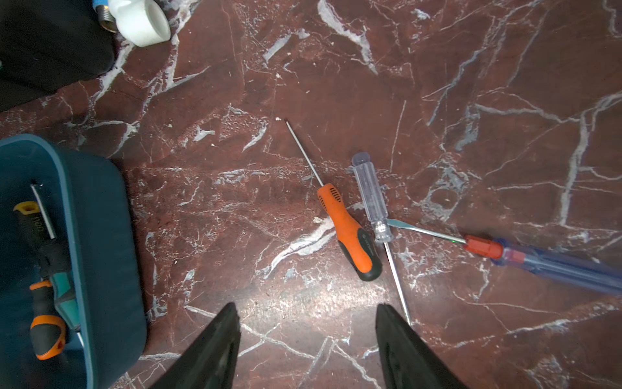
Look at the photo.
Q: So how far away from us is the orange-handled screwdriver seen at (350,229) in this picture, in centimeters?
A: 18.3 cm
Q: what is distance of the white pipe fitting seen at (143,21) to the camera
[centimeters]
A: 21.1 cm
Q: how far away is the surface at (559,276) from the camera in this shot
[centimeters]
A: 15.8 cm
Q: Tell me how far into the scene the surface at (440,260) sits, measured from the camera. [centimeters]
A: 18.9 cm
